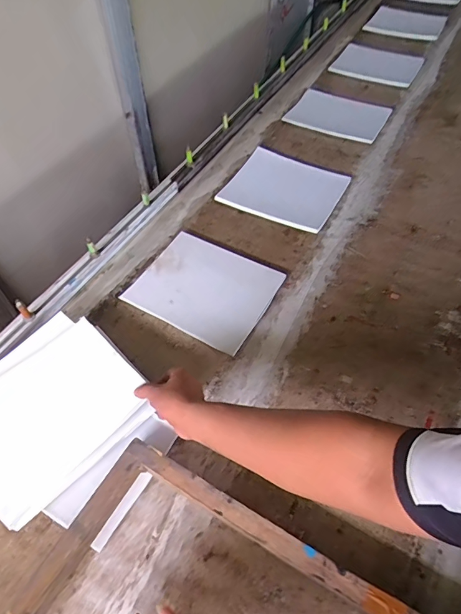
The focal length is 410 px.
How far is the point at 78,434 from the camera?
25.16 inches

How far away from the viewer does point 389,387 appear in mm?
703

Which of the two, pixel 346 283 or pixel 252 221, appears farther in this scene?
pixel 252 221

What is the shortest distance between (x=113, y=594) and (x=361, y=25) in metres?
1.765

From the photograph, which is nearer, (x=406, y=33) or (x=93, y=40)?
(x=93, y=40)

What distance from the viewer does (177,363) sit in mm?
743

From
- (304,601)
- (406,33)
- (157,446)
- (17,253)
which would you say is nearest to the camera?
(304,601)

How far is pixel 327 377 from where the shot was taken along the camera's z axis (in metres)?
0.722

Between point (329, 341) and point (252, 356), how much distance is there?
0.147m

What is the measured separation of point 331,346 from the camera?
758mm

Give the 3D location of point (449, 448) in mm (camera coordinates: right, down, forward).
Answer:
(175, 112, 329)

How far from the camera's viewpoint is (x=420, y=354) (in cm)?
73.9

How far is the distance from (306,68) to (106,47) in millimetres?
587

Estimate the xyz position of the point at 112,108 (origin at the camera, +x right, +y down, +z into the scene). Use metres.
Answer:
(-0.339, -0.571, 1.184)

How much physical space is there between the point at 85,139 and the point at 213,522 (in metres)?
1.063

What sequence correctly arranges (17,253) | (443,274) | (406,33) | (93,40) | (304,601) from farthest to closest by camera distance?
(406,33), (17,253), (93,40), (443,274), (304,601)

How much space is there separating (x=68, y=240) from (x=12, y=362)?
0.645 meters

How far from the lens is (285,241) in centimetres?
92.1

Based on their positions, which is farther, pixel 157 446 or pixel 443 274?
pixel 443 274

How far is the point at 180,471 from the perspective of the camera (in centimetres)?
59.4

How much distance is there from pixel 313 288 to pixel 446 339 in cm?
26.0

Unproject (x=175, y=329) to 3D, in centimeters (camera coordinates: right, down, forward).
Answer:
(-10.5, 4.2, 78.9)

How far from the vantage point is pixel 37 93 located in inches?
41.45
